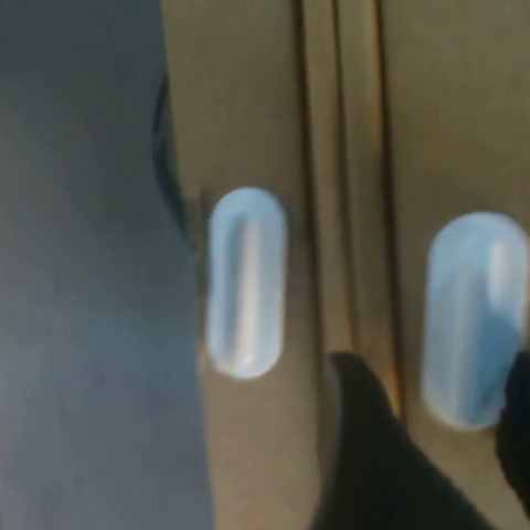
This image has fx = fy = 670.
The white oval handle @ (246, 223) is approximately 0.015 m in width.
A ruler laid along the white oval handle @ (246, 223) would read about 0.039 m.
